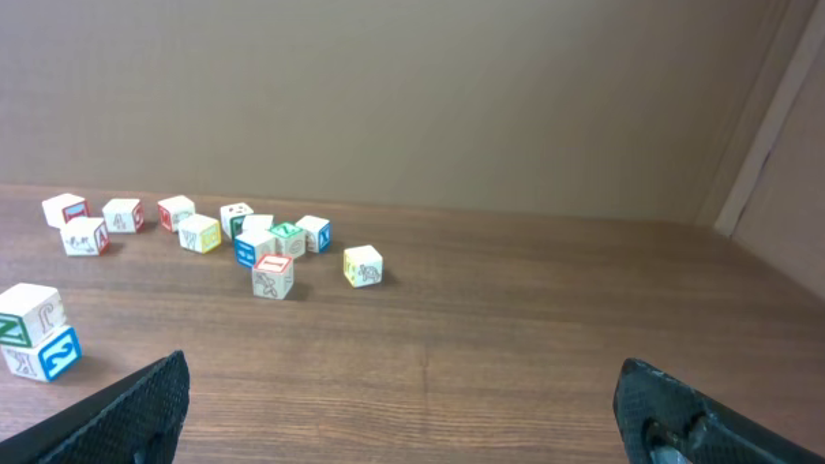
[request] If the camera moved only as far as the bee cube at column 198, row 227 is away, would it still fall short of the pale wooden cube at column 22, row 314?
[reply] No.
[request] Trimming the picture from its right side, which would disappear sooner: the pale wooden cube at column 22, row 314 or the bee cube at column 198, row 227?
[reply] The bee cube.
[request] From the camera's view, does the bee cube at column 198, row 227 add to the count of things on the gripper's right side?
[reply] No.
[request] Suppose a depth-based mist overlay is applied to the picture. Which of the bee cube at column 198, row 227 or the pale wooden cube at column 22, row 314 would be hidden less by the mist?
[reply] The pale wooden cube.
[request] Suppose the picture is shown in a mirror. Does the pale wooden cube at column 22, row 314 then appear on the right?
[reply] Yes.
